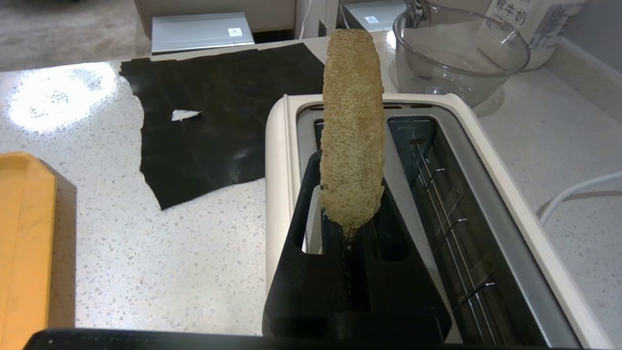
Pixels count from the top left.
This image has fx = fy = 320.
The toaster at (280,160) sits 0.161m from the camera.
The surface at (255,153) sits 0.382m from the camera.
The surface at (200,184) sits 0.347m from the camera.
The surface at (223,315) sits 0.265m from the camera.
